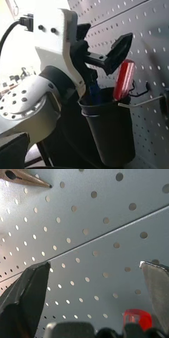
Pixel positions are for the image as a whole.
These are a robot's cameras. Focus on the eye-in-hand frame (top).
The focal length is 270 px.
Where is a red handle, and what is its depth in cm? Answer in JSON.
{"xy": [123, 80], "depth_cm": 38.6}
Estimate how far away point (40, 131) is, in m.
0.290
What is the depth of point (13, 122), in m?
0.269
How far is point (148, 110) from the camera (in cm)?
43.7
